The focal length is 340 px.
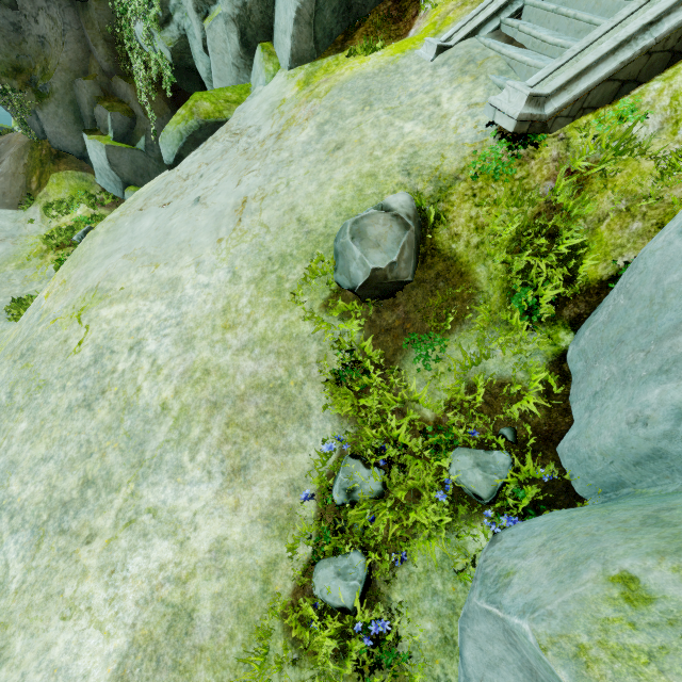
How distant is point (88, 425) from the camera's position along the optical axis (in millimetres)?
5332

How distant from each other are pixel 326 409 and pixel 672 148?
522cm

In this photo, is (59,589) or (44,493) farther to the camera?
(44,493)

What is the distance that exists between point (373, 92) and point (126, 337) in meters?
5.93

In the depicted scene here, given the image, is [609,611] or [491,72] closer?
[609,611]

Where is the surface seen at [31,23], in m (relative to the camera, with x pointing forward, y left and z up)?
(14.15, 12.84, 13.15)

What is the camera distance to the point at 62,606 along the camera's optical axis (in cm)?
411

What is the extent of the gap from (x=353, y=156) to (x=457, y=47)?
2590mm

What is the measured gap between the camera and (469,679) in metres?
2.64

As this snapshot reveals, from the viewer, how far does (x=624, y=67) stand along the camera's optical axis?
4051mm

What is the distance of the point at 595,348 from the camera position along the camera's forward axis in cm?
354

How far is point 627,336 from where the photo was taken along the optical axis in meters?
3.13

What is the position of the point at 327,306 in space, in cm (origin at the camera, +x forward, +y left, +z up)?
(487, 19, 49)

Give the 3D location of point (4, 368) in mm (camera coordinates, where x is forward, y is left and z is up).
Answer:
(6746, 6651, -538)

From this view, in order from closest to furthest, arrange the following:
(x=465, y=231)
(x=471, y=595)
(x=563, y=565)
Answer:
(x=563, y=565) < (x=471, y=595) < (x=465, y=231)

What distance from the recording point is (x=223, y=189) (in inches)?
250

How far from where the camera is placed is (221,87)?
8562 mm

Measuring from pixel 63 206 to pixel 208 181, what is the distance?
1307cm

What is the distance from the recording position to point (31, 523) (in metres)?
4.96

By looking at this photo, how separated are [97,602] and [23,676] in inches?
33.5

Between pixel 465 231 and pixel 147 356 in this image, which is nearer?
pixel 465 231

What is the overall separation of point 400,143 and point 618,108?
272 cm

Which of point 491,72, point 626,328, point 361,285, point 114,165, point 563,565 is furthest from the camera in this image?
point 114,165
